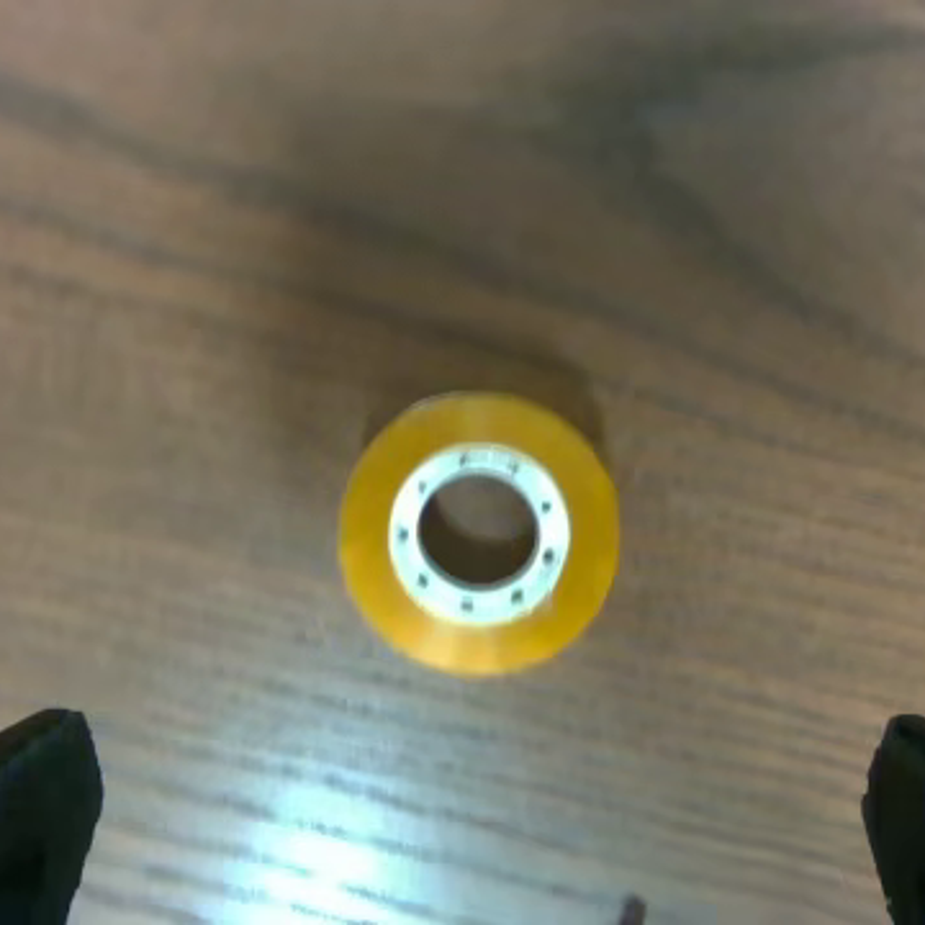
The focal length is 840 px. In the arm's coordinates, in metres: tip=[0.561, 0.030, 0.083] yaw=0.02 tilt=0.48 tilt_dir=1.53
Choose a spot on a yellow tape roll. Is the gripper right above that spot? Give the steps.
Yellow tape roll: pixel (479, 628)
Going straight down, the gripper lands at: (460, 640)
Offset right in the picture: about 0.004 m
Offset up in the picture: about 0.003 m
Picture right, in the arm's axes = (cos(yaw), sin(yaw)) = (cos(0.02), sin(0.02)) = (1.000, 0.020)
Picture up, in the arm's axes = (-sin(yaw), cos(yaw)) = (-0.020, 1.000)
Move = offset right * picture right + offset up * picture up = 0.004 * (1.000, 0.020) + 0.003 * (-0.020, 1.000) = (0.004, 0.003) m
Goal = tip + move = (0.561, 0.030) + (0.004, 0.003) = (0.565, 0.033) m
Distance to move = sqrt(0.004^2 + 0.003^2) = 0.005 m
Lined up (within 0.02 m)? 0.005 < 0.02, so yes
